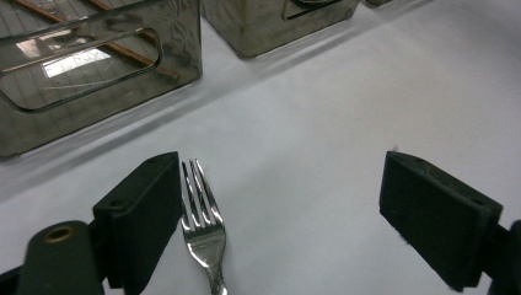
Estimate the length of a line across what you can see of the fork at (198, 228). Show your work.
True size ≈ 2.4 cm
Edge pixels: (183, 232), (224, 223)
Apparent size = sqrt((224 - 183)^2 + (232 - 223)^2) = 42 px
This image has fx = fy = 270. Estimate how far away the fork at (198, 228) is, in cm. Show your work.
Depth = focal length * true size / apparent size = 270 * 2.4 / 42 = 15.4 cm
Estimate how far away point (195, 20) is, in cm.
17.2
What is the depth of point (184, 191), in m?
0.170
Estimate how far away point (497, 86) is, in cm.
26.9
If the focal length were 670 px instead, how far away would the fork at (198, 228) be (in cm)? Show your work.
Depth = focal length * true size / apparent size = 670 * 2.4 / 42 = 38.3 cm
